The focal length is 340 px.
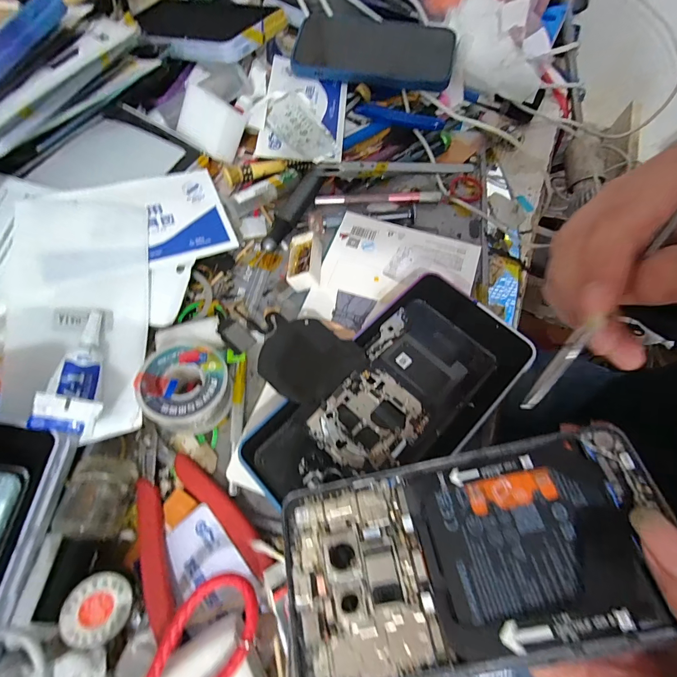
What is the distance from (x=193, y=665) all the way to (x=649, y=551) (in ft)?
0.671

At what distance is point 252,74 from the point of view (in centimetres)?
34.7

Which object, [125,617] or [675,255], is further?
[125,617]

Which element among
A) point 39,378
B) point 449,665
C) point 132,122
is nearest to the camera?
point 449,665

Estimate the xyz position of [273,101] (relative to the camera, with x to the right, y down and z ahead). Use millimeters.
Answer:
(-64, -235, 338)

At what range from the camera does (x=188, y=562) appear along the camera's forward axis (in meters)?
0.197

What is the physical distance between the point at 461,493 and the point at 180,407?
0.533 feet

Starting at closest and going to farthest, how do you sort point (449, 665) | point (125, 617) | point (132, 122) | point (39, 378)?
point (449, 665), point (125, 617), point (39, 378), point (132, 122)

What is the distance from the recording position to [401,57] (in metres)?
0.377

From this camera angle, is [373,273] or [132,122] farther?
[132,122]

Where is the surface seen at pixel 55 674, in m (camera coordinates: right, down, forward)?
(-0.138, 0.164, 0.167)

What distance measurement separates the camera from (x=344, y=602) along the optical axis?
0.462ft

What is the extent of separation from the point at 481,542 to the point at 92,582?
19.5cm

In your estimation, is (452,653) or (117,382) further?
(117,382)

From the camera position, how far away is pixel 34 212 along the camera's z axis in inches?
9.91

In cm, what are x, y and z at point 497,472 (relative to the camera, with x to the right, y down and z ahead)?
(7.1, 6.0, 15.4)

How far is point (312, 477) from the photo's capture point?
204 millimetres

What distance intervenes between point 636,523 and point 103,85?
0.462m

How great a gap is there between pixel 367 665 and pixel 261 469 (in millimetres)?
103

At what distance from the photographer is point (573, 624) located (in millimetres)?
125

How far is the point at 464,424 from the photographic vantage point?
0.215 metres

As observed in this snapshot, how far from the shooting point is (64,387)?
210 mm

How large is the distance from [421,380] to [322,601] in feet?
0.441
